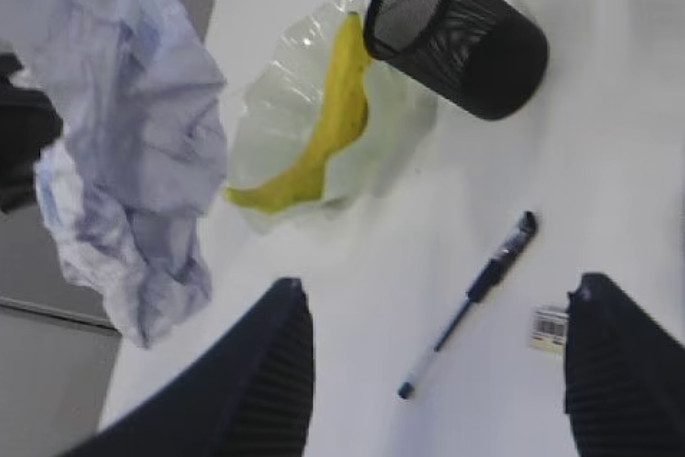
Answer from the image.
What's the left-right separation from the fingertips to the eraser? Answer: right: 0.071 meters
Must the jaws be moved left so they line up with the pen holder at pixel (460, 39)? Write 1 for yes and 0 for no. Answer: 0
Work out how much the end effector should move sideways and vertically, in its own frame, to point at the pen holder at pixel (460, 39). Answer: right: 0.023 meters, down: 0.049 meters
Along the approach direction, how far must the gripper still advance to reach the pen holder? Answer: approximately 0.334 meters
